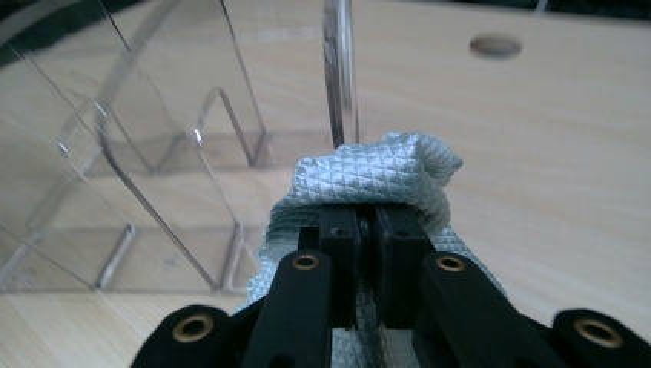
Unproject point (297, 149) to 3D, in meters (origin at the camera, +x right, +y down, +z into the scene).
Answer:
(-0.022, -0.029, 0.270)

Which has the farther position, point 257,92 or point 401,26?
point 401,26

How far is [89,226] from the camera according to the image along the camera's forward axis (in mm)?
242

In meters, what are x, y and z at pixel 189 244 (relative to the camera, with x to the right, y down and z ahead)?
(-0.090, 0.040, 0.221)

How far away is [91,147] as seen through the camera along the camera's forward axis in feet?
1.004

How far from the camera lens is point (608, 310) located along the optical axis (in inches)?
6.46

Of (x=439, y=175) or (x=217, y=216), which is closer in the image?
(x=439, y=175)

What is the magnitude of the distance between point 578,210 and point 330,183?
190 millimetres

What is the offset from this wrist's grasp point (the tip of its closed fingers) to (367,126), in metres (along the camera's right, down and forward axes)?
(0.027, -0.057, 0.166)

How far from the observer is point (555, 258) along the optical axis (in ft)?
0.605

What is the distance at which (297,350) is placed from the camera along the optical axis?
1.88 inches

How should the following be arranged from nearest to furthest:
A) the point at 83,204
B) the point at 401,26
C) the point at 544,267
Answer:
the point at 544,267 → the point at 83,204 → the point at 401,26

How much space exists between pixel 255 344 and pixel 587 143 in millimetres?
279

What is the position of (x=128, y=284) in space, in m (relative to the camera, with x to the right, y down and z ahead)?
(-0.123, 0.062, 0.207)

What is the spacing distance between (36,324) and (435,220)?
238 millimetres

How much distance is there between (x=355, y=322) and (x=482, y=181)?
0.592 ft

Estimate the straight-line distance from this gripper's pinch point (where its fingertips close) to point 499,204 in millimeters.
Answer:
143

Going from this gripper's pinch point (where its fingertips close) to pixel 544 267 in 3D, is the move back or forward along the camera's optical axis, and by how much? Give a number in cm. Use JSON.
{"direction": "forward", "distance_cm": 7.0}

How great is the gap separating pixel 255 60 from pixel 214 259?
0.251 metres

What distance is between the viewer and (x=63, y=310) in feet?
0.658

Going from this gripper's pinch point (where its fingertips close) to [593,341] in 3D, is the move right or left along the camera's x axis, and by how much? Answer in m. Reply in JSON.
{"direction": "right", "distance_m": 0.033}

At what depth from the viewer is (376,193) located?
3.50 inches

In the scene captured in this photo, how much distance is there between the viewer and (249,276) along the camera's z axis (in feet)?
0.656

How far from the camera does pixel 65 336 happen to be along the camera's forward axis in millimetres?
189

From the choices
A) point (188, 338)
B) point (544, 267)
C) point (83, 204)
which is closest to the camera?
point (188, 338)

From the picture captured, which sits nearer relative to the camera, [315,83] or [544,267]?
[544,267]

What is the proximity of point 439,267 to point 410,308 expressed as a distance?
14mm
